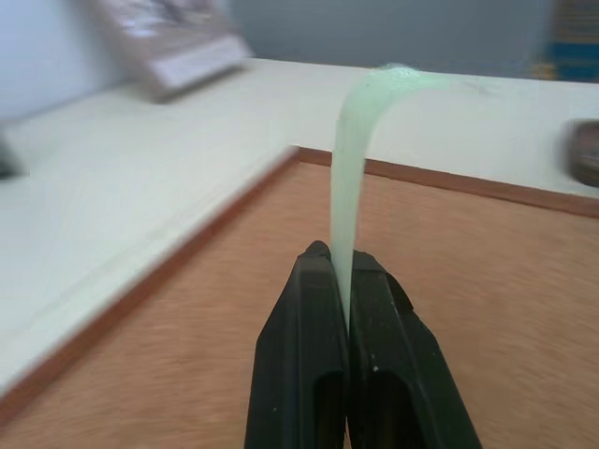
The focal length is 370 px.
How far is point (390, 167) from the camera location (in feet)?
0.94

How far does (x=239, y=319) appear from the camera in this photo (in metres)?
0.19

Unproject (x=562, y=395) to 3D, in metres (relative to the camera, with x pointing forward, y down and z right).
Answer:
(0.140, 0.065, 0.103)

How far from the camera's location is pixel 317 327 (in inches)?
2.50

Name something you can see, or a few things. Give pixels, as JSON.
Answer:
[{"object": "green note", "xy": [351, 207]}]

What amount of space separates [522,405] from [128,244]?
24.6cm

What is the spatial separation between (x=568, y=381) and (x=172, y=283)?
0.640ft

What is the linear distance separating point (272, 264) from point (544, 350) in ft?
0.46

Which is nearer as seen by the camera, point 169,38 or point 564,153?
point 564,153

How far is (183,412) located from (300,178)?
0.20 meters

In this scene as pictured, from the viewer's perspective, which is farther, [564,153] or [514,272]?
[564,153]

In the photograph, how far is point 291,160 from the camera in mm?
318

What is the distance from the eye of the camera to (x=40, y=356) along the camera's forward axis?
0.19 meters

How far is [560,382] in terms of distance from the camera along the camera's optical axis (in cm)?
14.4

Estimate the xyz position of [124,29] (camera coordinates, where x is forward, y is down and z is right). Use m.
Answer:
(0.490, -0.268, -0.234)

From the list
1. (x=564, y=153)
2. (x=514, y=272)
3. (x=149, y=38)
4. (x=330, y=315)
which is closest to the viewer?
(x=330, y=315)

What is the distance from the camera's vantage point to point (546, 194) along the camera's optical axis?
237 mm

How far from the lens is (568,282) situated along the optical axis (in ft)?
0.60
